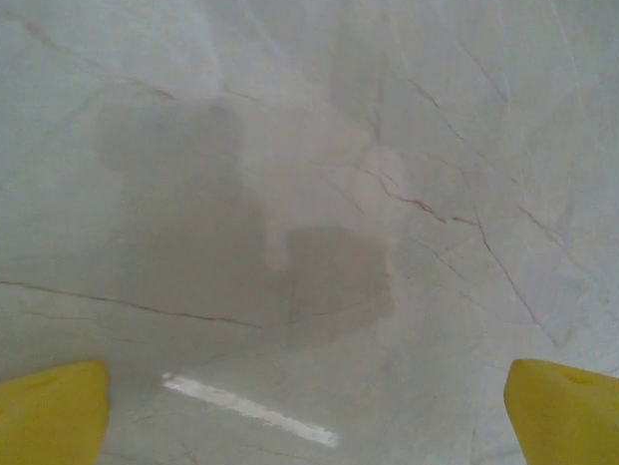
measured depth of the table at (312,143) (m) ... 0.097
the surface at (539,136) depth (m) ... 0.118
more distant of the surface at (312,202) / the surface at (604,124) ... surface at (604,124)
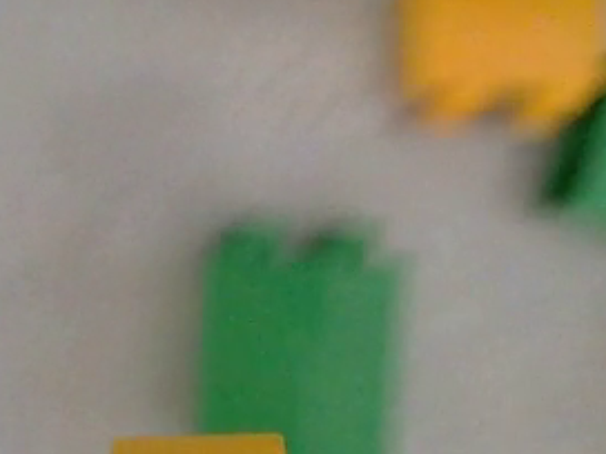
measured depth of the surface at (18,67) (m) ... 0.144
the surface at (145,257) depth (m) ... 0.151
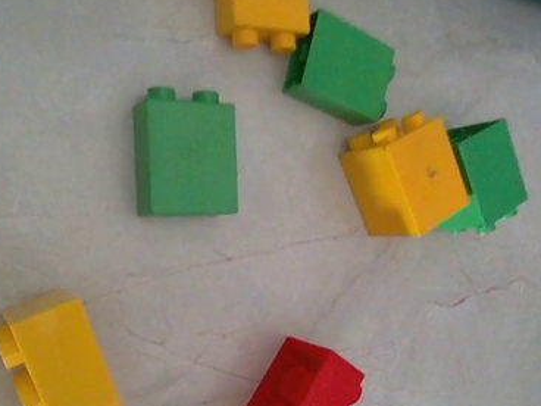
measured depth of the surface at (58,306) (m) ... 0.160
the small coloured plastic bricks at (187,152) depth (m) ... 0.195
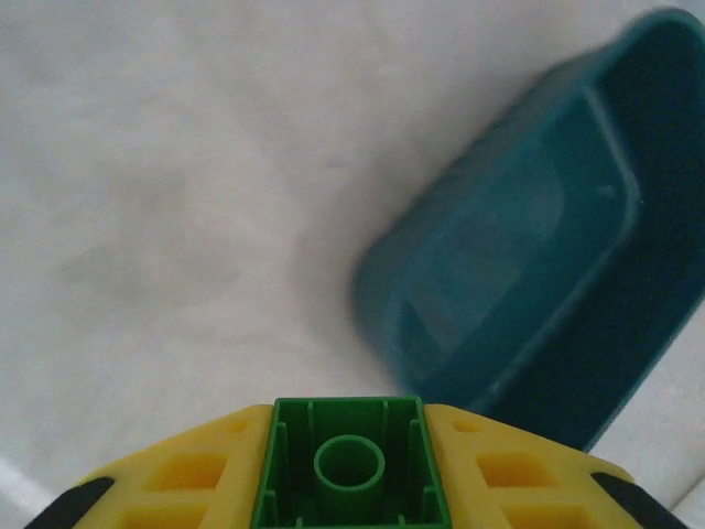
measured depth of the green lego at (350,435) (m) ... 0.081
the surface at (85,255) depth (m) ... 0.180
